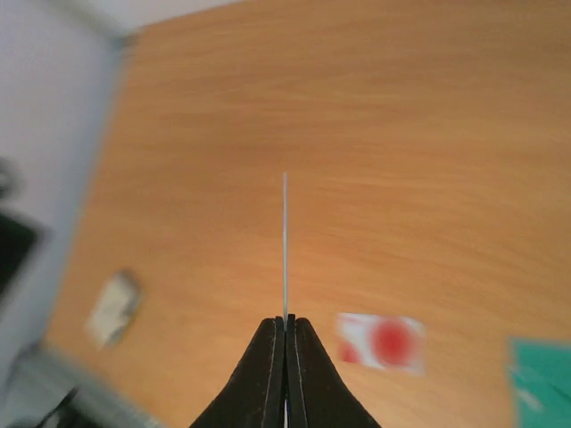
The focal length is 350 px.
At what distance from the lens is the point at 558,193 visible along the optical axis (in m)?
0.33

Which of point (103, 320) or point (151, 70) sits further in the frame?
point (151, 70)

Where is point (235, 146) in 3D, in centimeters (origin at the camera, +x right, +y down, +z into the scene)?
(-7.4, -10.0, 54.5)

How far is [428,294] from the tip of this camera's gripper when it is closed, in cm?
31.3

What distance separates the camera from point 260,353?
0.07m

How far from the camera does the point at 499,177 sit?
0.35 meters

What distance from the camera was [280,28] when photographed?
0.55 m

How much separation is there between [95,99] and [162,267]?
0.49 m

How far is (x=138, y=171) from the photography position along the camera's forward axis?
651 millimetres

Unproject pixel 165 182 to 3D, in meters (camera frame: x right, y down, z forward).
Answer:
(-0.204, -0.050, 0.608)

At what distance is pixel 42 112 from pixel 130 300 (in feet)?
1.49

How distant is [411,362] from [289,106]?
364 millimetres

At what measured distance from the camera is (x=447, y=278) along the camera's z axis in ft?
1.17

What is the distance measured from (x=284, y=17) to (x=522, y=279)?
0.49m

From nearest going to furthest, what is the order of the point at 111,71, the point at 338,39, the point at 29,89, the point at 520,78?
the point at 520,78, the point at 338,39, the point at 29,89, the point at 111,71

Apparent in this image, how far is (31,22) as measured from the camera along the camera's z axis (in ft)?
2.24

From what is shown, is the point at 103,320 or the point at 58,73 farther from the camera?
the point at 58,73

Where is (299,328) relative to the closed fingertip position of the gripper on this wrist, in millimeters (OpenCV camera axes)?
(3, -6, -12)

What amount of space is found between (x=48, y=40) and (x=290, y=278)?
707 millimetres

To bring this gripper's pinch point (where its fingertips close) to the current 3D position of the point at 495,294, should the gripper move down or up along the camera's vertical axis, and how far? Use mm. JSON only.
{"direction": "down", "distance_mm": 46}

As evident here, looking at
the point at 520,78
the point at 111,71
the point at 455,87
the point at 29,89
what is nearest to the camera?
the point at 520,78

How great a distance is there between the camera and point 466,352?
336mm

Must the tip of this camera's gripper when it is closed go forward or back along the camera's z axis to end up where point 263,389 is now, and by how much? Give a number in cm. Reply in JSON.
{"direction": "back", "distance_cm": 3.5}

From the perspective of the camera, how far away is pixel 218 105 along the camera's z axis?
584mm

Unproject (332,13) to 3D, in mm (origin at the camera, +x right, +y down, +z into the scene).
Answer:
(72, -288, 507)

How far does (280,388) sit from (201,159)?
21.36 inches

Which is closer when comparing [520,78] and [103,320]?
[520,78]
